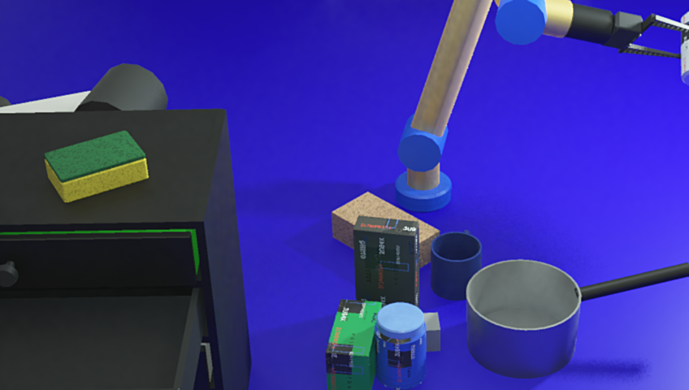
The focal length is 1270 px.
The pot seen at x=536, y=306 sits 2.0 metres from the camera.
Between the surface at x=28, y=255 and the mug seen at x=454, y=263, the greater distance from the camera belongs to the mug seen at x=454, y=263.
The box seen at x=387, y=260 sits 1.9 metres from the camera.
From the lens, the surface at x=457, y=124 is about 2.5 metres away.
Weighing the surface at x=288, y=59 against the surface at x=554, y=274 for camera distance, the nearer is the surface at x=554, y=274.
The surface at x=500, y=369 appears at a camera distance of 1.9 metres.
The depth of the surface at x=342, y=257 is 2.1 metres.
